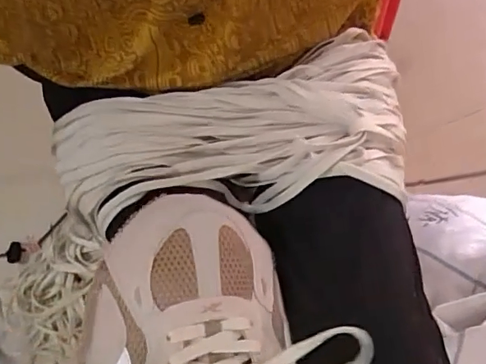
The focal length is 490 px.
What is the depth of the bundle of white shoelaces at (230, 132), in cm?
40.6
